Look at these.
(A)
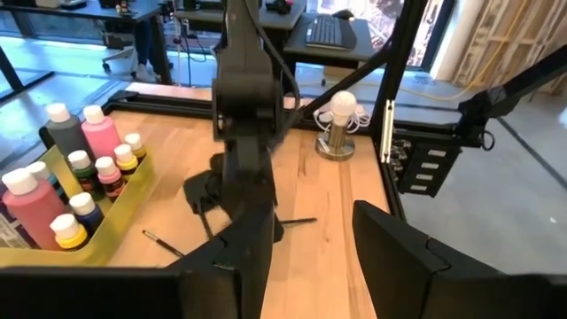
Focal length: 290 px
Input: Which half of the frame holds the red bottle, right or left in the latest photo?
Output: Left.
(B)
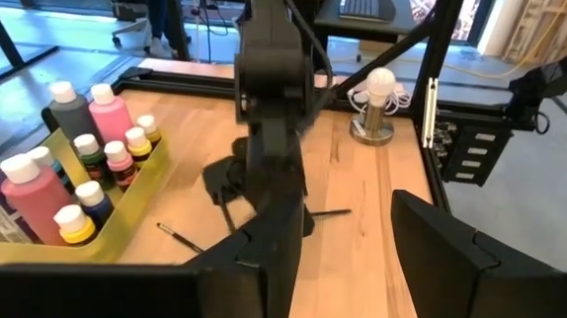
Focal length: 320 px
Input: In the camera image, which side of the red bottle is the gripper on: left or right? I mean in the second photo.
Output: Right.
